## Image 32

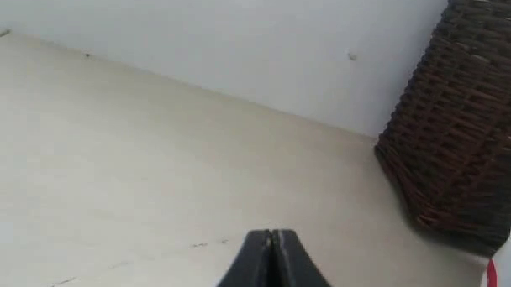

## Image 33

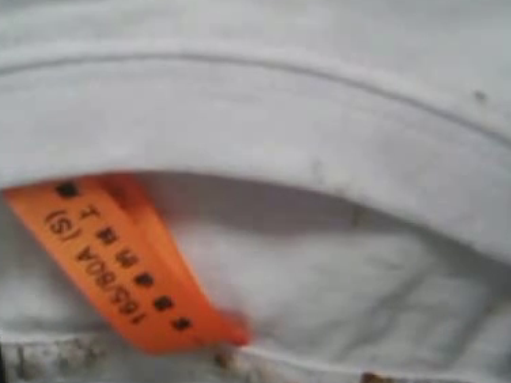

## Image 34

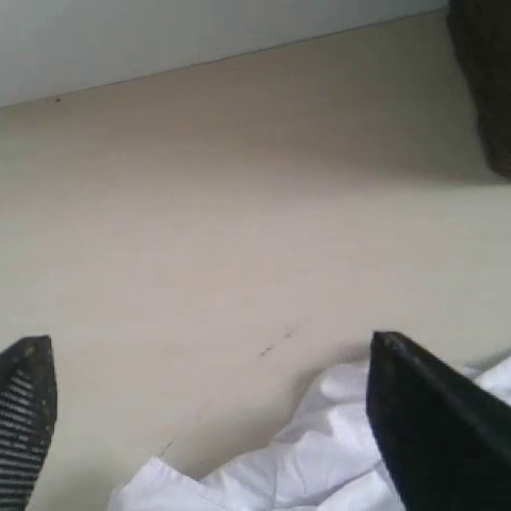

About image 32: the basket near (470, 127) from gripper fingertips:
395 millimetres
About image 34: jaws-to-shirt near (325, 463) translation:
right 88 millimetres, down 230 millimetres, forward 210 millimetres
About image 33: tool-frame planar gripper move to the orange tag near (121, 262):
left 24 millimetres, up 25 millimetres
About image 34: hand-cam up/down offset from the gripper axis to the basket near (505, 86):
up 30 millimetres
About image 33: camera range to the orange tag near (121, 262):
107 millimetres
